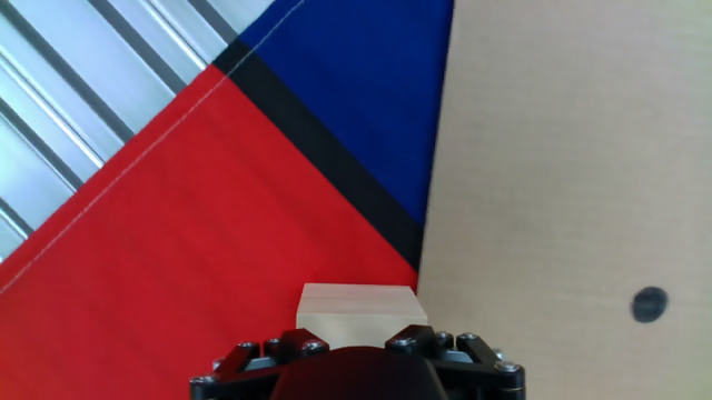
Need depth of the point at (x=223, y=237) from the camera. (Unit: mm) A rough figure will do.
272 millimeters

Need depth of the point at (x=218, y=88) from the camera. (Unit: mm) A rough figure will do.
265 millimeters

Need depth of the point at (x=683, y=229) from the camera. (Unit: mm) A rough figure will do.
285 millimeters

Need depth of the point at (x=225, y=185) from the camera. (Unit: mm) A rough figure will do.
270 millimeters

